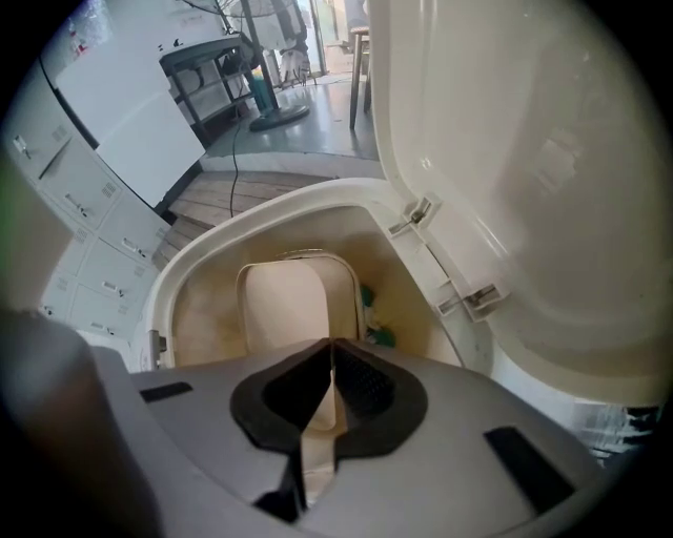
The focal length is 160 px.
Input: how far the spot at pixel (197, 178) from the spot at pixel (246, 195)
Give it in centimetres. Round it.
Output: 68
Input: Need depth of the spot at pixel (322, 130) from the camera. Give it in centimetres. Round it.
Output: 62
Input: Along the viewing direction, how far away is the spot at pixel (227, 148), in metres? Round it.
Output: 0.72
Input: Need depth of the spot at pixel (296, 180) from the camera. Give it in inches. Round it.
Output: 24
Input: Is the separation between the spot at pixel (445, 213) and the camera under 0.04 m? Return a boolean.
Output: False
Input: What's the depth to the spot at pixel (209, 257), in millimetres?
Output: 130
